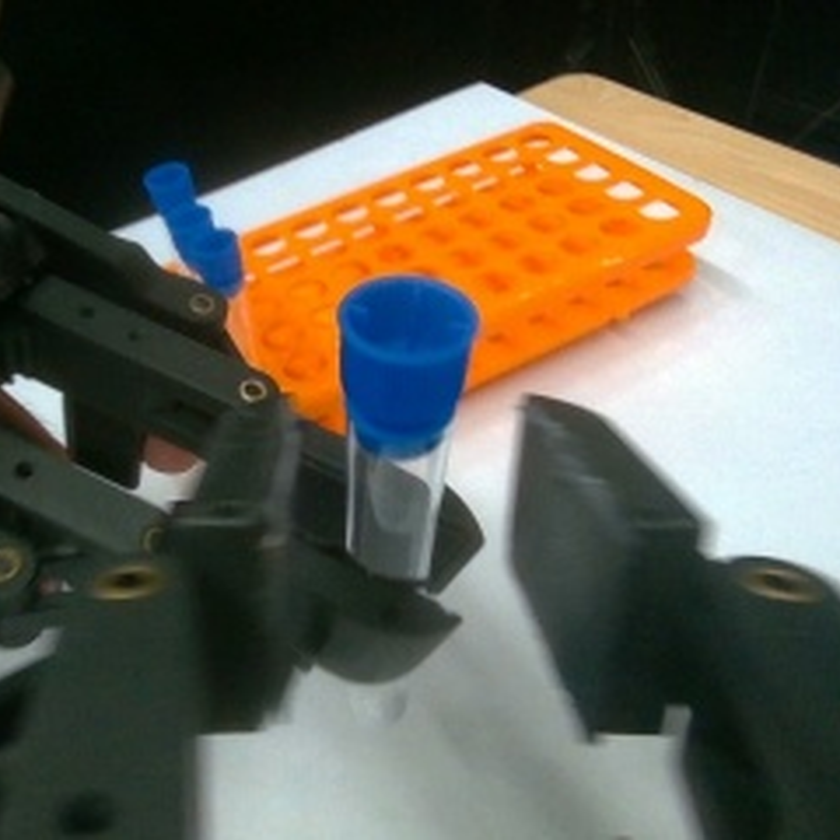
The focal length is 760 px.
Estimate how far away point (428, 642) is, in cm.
11.9
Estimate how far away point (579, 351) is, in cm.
35.4
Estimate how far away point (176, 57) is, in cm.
97.0
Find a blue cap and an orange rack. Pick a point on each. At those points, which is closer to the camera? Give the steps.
Blue cap: at (407, 320), depth: about 9.0 cm
Orange rack: at (530, 218), depth: about 35.1 cm
Depths: 9.0 < 35.1
Closer: blue cap
